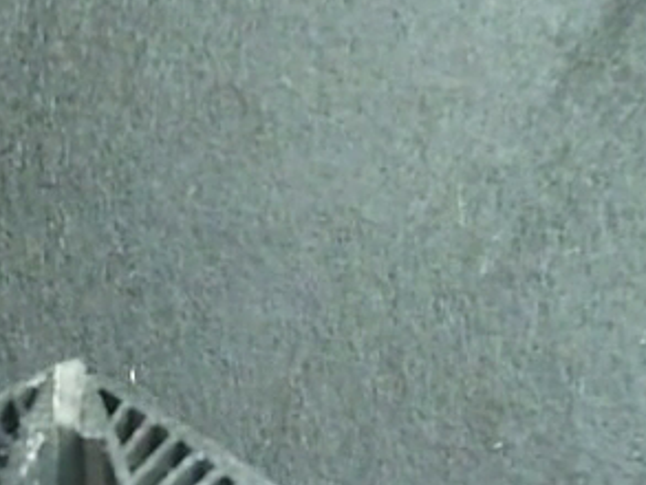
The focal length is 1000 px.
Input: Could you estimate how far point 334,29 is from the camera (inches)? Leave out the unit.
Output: 7.1
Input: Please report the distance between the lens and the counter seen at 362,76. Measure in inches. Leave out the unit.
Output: 7.0
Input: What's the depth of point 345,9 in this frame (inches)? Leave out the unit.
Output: 7.2
